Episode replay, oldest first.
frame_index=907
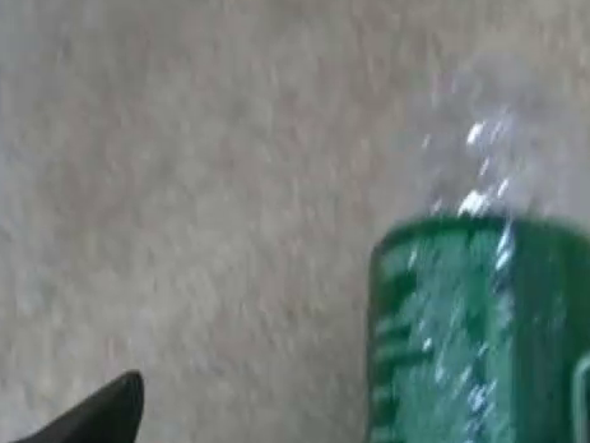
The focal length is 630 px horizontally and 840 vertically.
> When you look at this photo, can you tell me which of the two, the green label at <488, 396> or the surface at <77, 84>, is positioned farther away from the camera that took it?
The farther one is the surface at <77, 84>.
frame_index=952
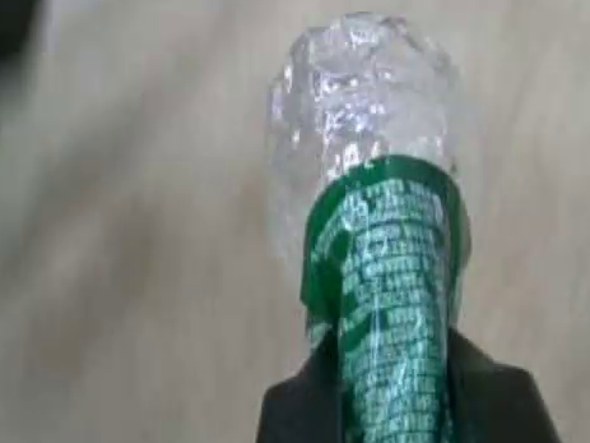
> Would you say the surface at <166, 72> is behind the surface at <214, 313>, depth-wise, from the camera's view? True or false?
True
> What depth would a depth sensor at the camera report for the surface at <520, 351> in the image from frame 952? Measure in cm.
Estimated at 35.4 centimetres.
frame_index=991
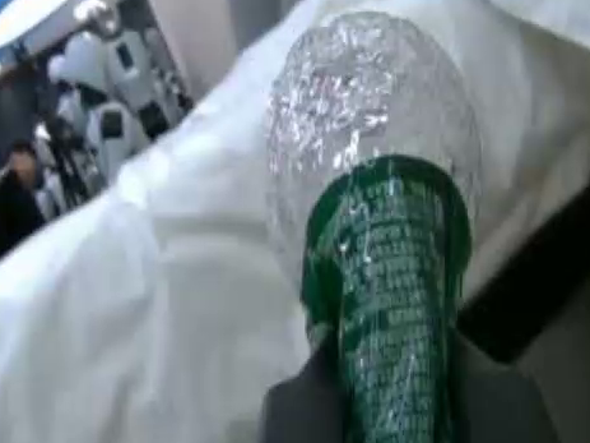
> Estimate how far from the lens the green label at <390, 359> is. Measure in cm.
I'd say 11.5 centimetres.
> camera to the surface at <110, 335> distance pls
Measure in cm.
Approximately 54.8 centimetres.
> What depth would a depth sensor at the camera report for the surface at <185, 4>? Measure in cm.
It's about 342.3 centimetres away.
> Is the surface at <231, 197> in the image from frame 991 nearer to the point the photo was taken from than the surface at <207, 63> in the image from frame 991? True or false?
True
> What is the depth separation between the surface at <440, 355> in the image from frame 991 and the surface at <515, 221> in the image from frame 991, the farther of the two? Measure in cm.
That's about 54.0 centimetres.
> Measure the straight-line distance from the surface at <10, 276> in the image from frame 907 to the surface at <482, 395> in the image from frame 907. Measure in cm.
Around 16.0 centimetres, point to point.
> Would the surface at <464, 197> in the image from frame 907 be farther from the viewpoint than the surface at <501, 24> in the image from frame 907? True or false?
False
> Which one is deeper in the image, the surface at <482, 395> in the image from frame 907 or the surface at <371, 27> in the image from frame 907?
The surface at <371, 27> in the image from frame 907.
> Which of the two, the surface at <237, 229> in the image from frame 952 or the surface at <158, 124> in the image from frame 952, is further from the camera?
The more distant is the surface at <158, 124> in the image from frame 952.
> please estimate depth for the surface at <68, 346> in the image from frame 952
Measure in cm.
I'd say 45.1 centimetres.
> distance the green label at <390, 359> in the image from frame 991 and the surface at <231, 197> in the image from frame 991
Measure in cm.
I'd say 48.3 centimetres.
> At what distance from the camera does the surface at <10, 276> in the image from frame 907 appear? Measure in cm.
About 21.0 centimetres from the camera.
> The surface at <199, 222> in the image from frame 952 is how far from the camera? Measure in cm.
Approximately 47.9 centimetres.
